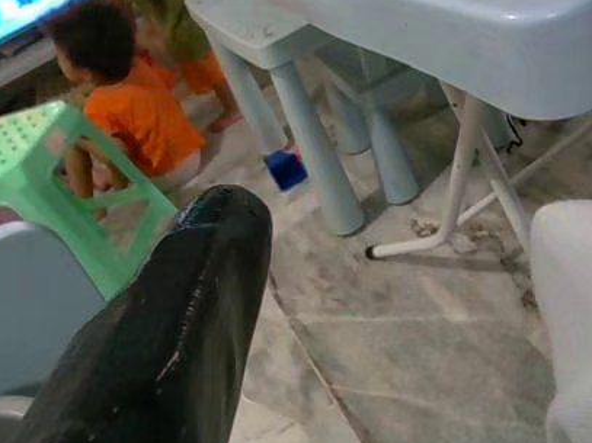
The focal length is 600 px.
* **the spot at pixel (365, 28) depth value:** 29 centimetres
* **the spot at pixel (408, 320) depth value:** 105 centimetres
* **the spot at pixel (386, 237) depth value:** 121 centimetres
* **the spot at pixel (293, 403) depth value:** 103 centimetres
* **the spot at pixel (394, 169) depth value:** 124 centimetres
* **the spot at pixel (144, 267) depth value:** 8 centimetres
